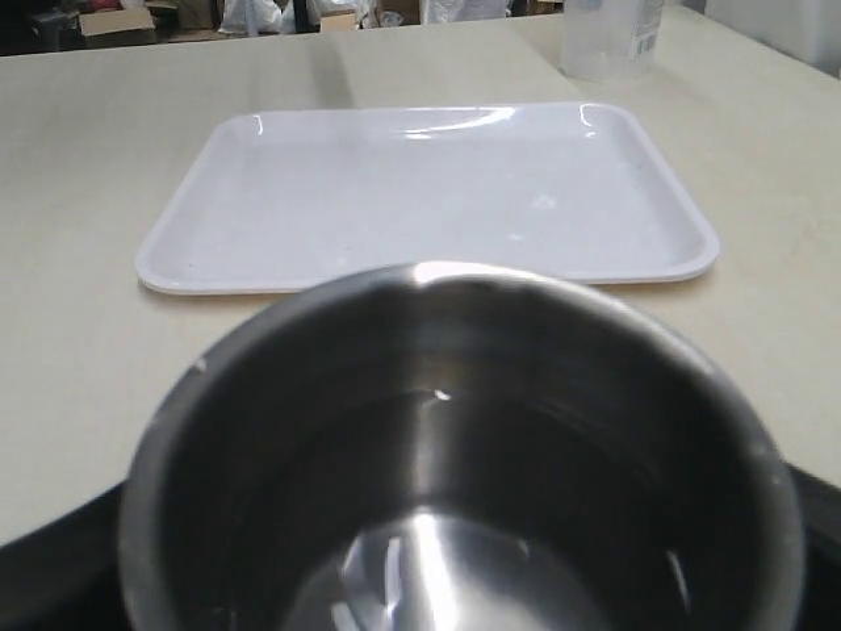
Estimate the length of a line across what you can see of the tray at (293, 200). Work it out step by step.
True size ≈ 26.1 cm
Edges: (169, 204), (683, 190)
Size in pixels = √((683 − 169)² + (204 − 190)²) = 514 px
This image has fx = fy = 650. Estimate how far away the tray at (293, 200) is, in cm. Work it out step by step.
Depth = focal length × true size / size in pixels = 650 × 26.1 / 514 = 33.0 cm
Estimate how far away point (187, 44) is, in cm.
60.1
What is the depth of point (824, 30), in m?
0.513
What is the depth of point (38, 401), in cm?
23.5
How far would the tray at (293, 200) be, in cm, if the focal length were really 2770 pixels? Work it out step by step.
Depth = focal length × true size / size in pixels = 2770 × 26.1 / 514 = 140.7 cm
